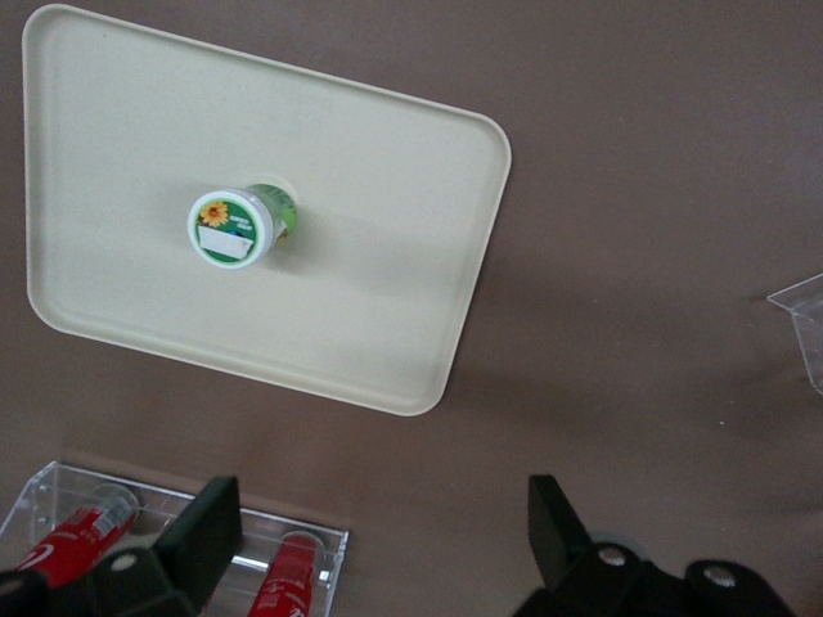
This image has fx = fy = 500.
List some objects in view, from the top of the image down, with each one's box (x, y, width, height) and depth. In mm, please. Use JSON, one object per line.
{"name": "beige tray", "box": [23, 5, 488, 410], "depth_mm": 436}
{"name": "clear plastic container", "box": [0, 461, 348, 156], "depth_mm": 508}
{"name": "red bottle", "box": [17, 483, 122, 104], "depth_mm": 412}
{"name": "red bottle", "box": [248, 532, 77, 85], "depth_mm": 440}

